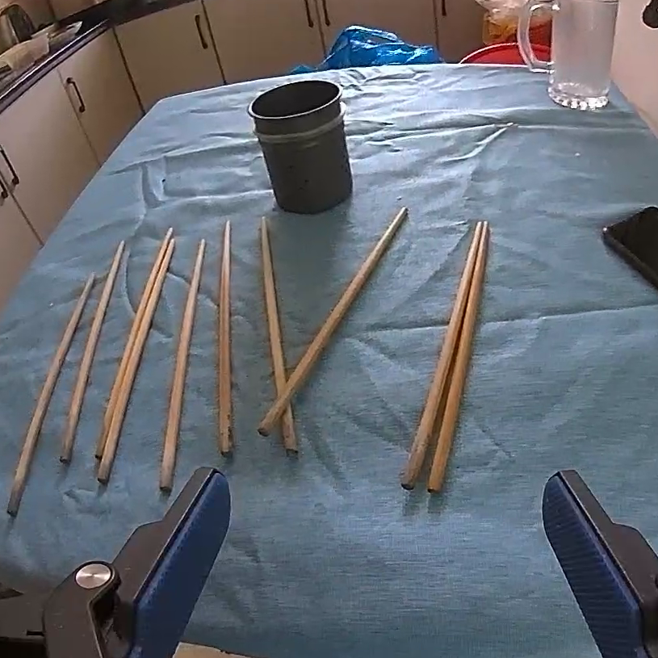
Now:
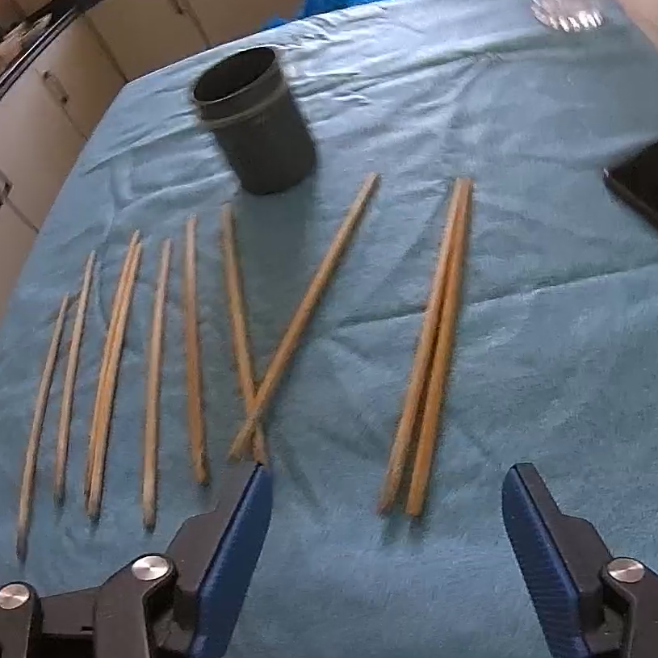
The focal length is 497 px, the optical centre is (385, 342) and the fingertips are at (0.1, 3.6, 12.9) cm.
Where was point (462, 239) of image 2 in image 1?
[481, 270]
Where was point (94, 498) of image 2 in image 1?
[105, 463]
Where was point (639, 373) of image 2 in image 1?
[628, 388]
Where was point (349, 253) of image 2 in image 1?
[378, 272]
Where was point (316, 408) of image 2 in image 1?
[344, 396]
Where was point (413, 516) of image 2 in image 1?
[433, 492]
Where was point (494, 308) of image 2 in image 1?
[506, 327]
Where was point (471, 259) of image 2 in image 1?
[488, 287]
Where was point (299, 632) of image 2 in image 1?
[317, 596]
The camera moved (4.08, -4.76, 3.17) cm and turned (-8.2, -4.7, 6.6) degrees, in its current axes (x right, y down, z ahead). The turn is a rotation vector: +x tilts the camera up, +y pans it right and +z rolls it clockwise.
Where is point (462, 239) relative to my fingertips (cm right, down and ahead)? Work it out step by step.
Same point in image 1: (481, 270)
Lens distortion: small
Corrected for the turn = (481, 270) rotated by (8.2, 4.7, -6.6) degrees = (514, 180)
Parallax in y = 180 - 239 = -59 px
Pixels from centre = 180 - 342 = -162 px
Depth = (focal length * move down - pixels from centre * move ahead) / parallax = (497 * (-4.76) - (-162) * 3.17) / (-59) = (-2365.72 - (-513.54)) / (-59) = -1852.18 / (-59) = 31.4 cm
Right of the camera ~ 5.0 cm
Down from the camera ~ -6.7 cm
Offset = (right, down, depth) - fingertips = (5.0, -6.7, 31.4) - (0.1, 3.6, 12.9) = (4.9, -10.3, 18.5) cm
Between the fingers? no
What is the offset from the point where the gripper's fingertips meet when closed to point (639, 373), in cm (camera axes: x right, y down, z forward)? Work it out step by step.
Same point in image 1: (628, 388)
Lens distortion: large, but it has little effect on this depth
Corrected for the turn = (628, 388) rotated by (8.2, 4.7, -6.6) degrees = (681, 285)
Parallax in y = 285 - 373 = -88 px
Pixels from centre = 285 - 342 = -57 px
Depth = (focal length * move down - pixels from centre * move ahead) / parallax = (497 * (-4.76) - (-57) * 3.17) / (-88) = (-2365.72 - (-180.69)) / (-88) = -2185.03 / (-88) = 24.8 cm
Right of the camera ~ 14.0 cm
Down from the camera ~ 1.7 cm
Offset = (right, down, depth) - fingertips = (14.0, 1.7, 24.8) - (0.1, 3.6, 12.9) = (13.9, -1.9, 11.9) cm
Between the fingers? no
